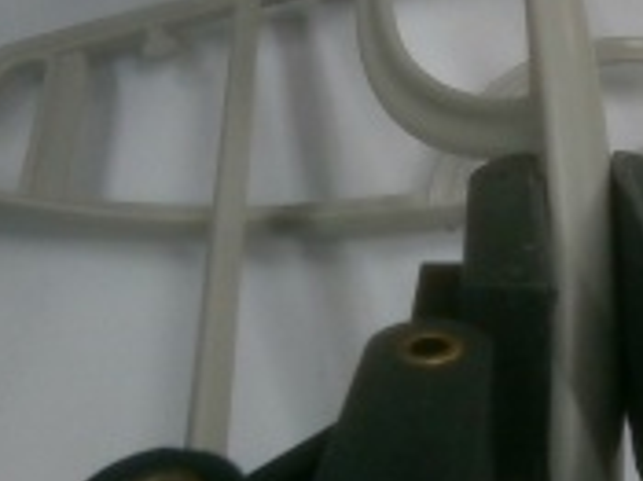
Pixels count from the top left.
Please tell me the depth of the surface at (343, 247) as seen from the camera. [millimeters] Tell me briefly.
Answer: Along the camera's viewing axis, the surface at (343, 247) is 225 mm out.
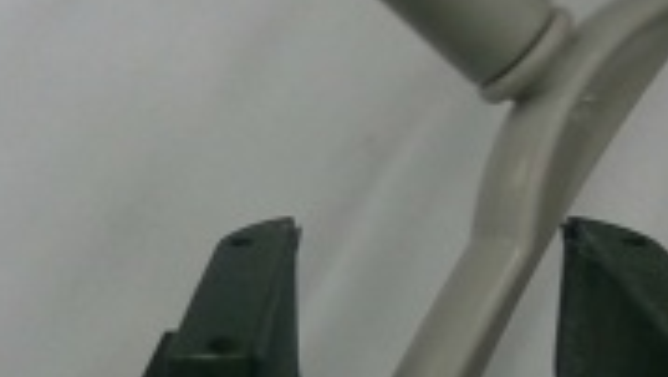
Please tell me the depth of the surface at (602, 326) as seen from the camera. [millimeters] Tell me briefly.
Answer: Along the camera's viewing axis, the surface at (602, 326) is 86 mm out.
